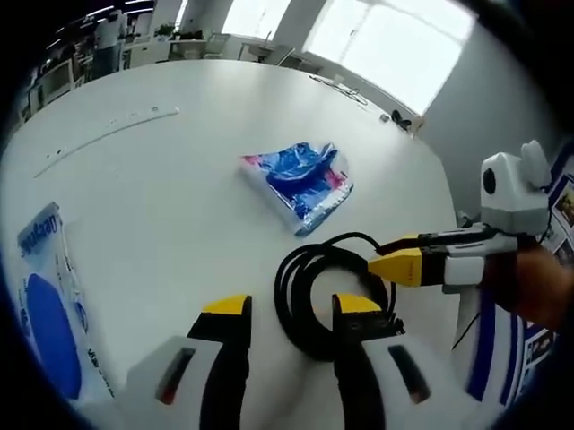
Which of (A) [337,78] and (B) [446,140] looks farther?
(B) [446,140]

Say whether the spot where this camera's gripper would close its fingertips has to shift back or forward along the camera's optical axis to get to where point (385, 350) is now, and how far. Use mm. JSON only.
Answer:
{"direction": "back", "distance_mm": 74}

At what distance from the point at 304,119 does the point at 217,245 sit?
1.114 feet

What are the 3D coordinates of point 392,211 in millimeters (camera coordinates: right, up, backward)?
(161, 1, -274)

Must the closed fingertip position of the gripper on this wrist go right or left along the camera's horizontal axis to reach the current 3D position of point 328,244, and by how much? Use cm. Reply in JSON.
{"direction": "right", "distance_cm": 3.9}

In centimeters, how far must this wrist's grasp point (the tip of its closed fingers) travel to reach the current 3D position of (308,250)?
4.8

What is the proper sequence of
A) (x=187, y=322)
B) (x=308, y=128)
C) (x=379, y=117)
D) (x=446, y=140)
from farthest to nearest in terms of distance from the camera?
(x=446, y=140), (x=379, y=117), (x=308, y=128), (x=187, y=322)

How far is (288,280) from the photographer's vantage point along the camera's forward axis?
0.14 m

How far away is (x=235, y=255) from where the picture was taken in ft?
0.47

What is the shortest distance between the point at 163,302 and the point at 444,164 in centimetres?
225.4

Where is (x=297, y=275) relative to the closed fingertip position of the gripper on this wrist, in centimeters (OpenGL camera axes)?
(0.7, 0.0, -2.2)

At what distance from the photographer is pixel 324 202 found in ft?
0.70

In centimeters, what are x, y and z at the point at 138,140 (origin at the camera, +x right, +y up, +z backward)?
(-20.4, 9.6, -17.5)

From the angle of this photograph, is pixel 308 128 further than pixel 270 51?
No

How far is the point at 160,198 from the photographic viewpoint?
145 mm

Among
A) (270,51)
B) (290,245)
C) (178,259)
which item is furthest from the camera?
(270,51)

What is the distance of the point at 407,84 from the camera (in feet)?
4.57

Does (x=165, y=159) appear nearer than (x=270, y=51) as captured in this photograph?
Yes

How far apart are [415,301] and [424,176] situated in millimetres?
498

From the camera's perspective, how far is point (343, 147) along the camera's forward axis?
35.6cm

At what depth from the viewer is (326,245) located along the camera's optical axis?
173 millimetres

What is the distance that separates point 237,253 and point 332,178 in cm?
16.5

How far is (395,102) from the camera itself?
61.73 inches

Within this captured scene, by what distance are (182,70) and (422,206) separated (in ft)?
2.61

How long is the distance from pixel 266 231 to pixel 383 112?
1.45 meters

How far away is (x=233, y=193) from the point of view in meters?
0.18

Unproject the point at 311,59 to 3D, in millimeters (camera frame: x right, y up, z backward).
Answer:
(260, 2027, -1883)
